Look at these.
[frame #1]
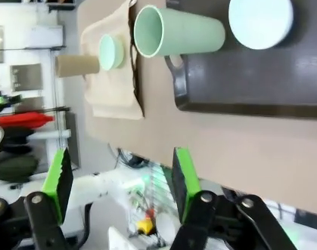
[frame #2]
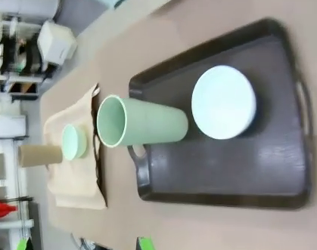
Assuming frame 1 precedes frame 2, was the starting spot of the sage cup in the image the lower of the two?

no

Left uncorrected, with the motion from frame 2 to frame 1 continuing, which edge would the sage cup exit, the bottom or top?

top

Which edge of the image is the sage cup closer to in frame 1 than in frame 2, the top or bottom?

top

